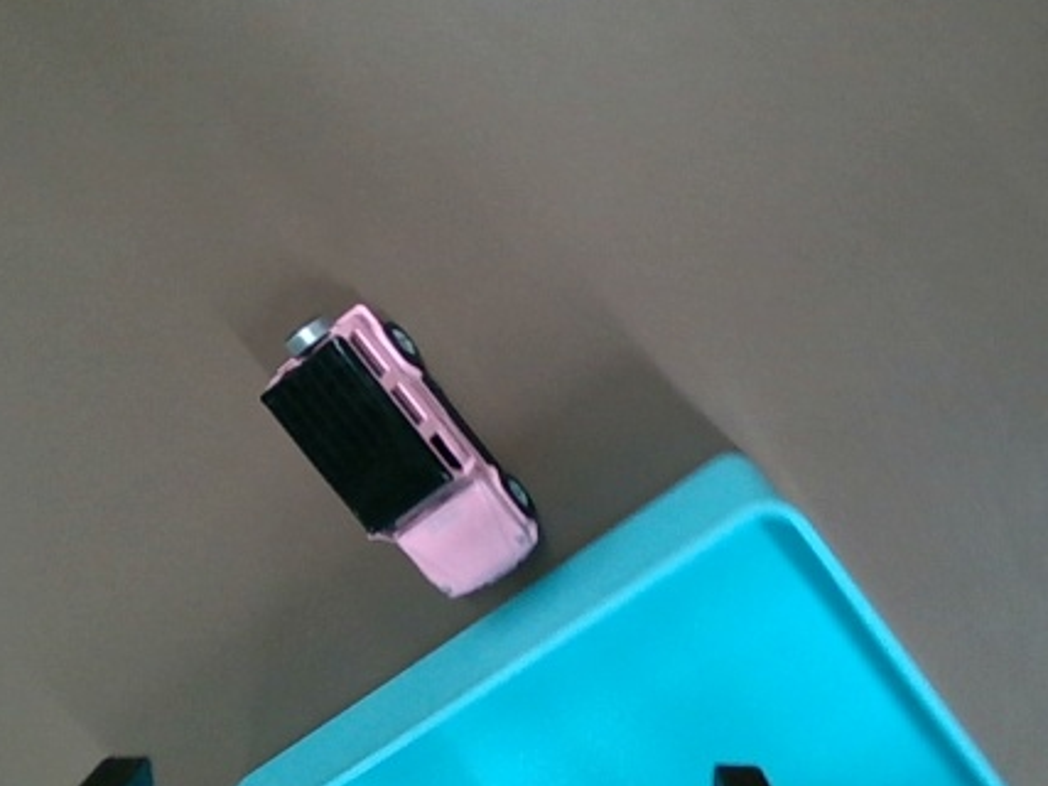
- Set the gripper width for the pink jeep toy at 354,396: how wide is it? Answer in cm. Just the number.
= 5.5
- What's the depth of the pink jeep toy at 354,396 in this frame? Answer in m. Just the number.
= 0.362
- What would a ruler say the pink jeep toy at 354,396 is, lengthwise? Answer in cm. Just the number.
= 13.1
